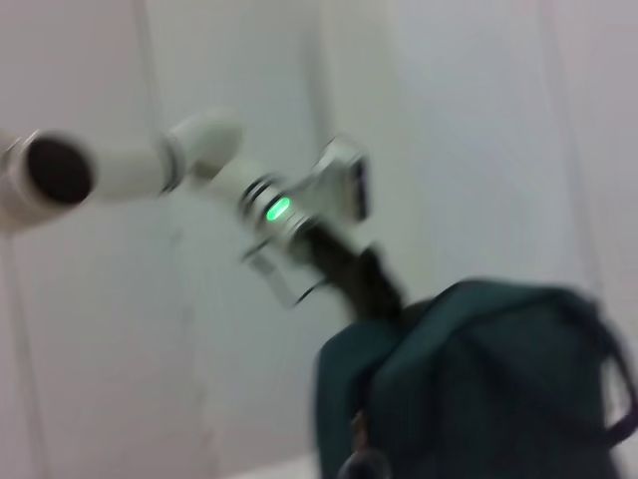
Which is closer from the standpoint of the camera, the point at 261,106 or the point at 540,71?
the point at 540,71

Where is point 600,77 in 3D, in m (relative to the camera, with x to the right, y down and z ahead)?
(0.286, -0.171, 0.635)

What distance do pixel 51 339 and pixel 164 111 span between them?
0.555 metres

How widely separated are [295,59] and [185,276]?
531mm

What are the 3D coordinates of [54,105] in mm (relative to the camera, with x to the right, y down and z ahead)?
(-578, -289, 1299)

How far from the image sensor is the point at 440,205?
0.957 meters

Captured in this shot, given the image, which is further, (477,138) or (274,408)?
(274,408)

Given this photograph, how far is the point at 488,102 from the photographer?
80.8cm

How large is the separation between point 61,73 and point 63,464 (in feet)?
2.746

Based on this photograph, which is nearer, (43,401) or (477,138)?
(477,138)

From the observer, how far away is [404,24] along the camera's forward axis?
973 mm

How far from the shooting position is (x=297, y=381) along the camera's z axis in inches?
53.07

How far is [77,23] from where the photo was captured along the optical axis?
1.284 m

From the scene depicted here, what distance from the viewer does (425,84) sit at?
0.942 m

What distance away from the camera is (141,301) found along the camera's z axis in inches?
53.05

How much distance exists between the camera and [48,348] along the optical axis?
132.5 cm

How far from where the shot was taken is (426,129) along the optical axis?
3.148 ft

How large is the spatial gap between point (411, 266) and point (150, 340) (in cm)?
63.3

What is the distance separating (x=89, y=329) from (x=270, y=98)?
0.643 metres

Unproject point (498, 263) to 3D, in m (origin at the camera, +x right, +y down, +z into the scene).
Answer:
(0.241, 0.032, 0.843)

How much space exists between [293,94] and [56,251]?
622mm
